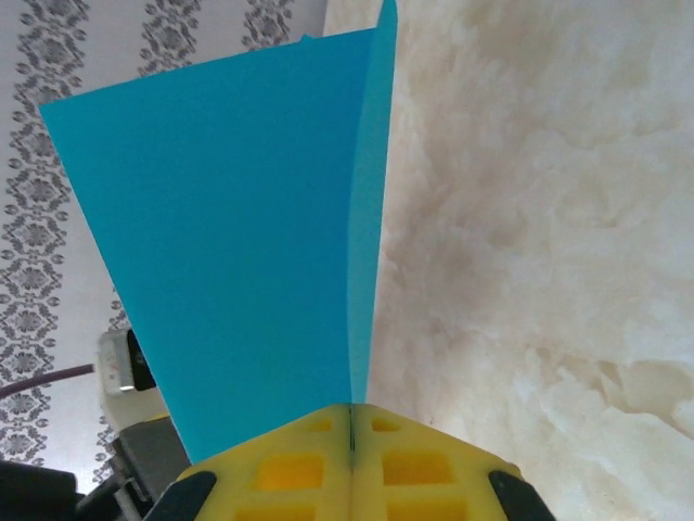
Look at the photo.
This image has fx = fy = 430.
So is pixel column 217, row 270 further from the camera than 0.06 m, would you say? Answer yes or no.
yes
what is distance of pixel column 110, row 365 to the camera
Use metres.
0.266 m
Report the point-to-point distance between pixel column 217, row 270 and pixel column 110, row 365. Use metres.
0.209 m
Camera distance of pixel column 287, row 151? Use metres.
0.102 m
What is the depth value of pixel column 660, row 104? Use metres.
0.191 m
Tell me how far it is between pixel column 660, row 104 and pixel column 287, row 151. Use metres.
0.185 m
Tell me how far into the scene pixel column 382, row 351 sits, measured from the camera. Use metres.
0.385 m
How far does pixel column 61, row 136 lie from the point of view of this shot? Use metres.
0.097 m
